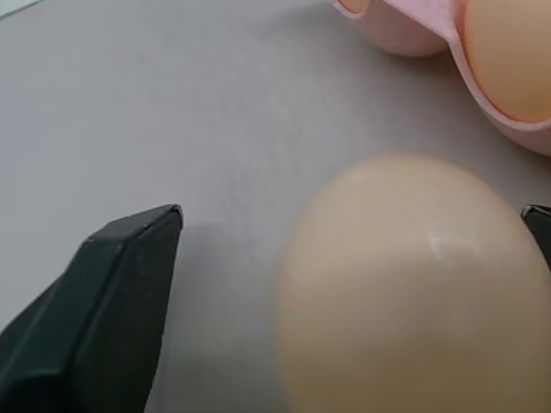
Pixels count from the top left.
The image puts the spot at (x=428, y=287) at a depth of 7 cm.
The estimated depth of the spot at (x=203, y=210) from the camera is 11 cm.
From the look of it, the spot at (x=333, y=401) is 7 cm from the camera.
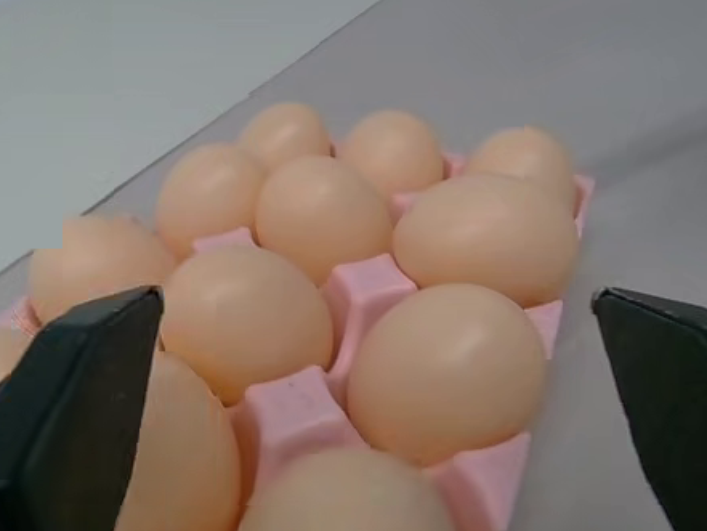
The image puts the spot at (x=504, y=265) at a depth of 16 cm.
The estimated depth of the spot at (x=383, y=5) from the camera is 54 cm.
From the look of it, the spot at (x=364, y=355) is 14 cm from the camera.
